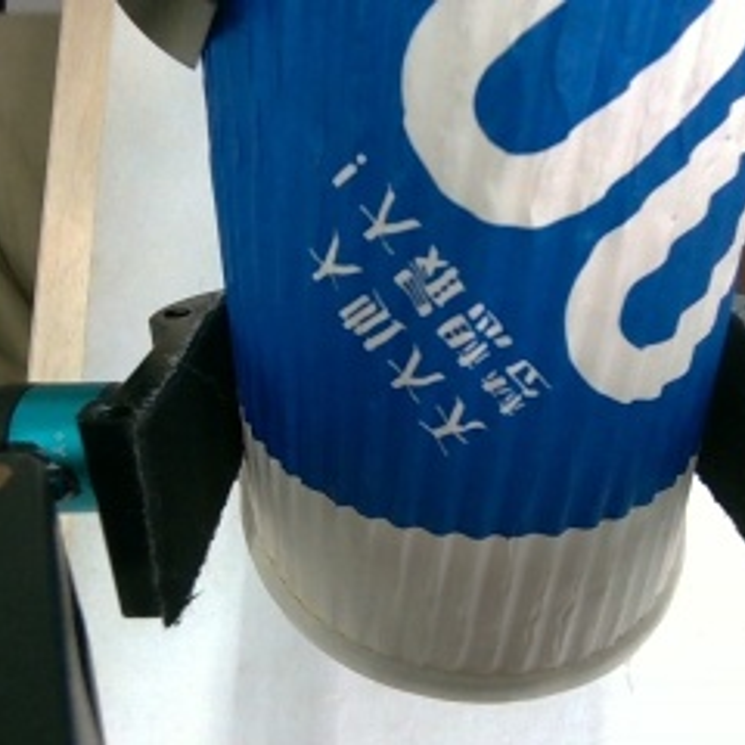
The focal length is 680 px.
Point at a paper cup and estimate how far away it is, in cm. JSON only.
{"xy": [485, 156], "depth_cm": 6.2}
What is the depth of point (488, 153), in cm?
6.1
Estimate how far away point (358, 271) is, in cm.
6.9
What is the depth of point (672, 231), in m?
0.068
